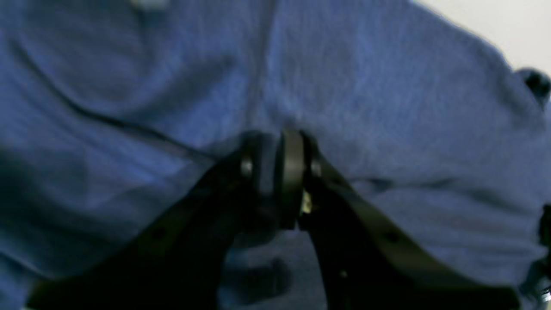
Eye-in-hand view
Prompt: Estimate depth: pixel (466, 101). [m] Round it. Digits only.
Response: 0.20

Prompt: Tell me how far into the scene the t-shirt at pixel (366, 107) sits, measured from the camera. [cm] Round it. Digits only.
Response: 17

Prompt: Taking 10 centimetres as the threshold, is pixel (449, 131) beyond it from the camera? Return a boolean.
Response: true

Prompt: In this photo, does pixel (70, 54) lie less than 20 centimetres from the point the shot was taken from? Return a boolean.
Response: true

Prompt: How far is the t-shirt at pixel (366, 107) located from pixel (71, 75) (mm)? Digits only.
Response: 177

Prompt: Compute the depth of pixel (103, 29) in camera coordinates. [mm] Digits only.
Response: 120

